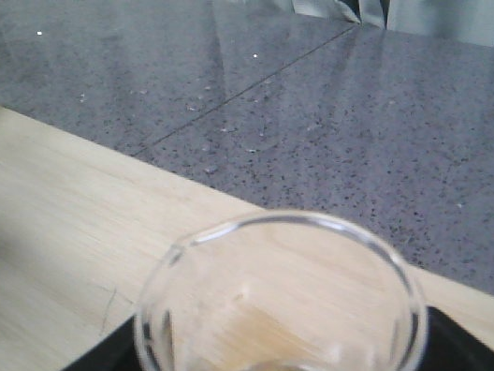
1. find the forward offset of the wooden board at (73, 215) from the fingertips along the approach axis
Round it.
0.08 m.
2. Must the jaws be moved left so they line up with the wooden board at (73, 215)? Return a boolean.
true
